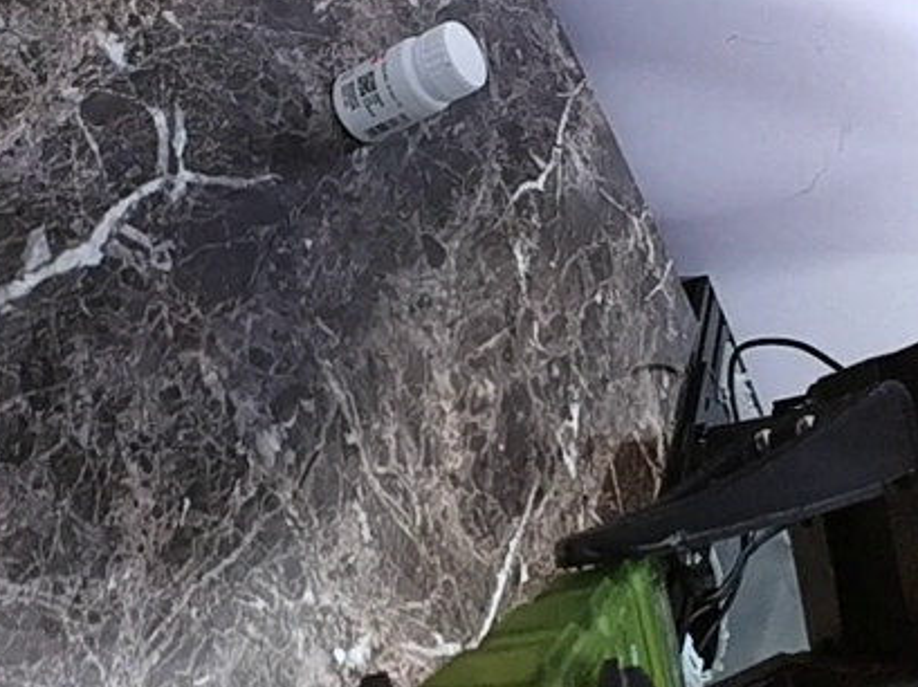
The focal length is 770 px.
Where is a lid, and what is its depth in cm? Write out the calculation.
Pixel: (450, 61)
Edges: (433, 30), (466, 95)
Size in pixels = sqrt((466 - 433)^2 + (95 - 30)^2) = 73 px
Physical size: about 2.8 cm
Depth = focal length * physical size / size in pixels = 770 * 2.8 / 73 = 29.5 cm
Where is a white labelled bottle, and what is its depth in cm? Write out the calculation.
Pixel: (396, 90)
Edges: (339, 118), (479, 48)
Size in pixels = sqrt((479 - 339)^2 + (118 - 48)^2) = 157 px
Physical size: about 6.4 cm
Depth = focal length * physical size / size in pixels = 770 * 6.4 / 157 = 31.4 cm
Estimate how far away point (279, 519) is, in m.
0.234
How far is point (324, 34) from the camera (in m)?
0.314
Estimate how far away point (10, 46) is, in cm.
18.6
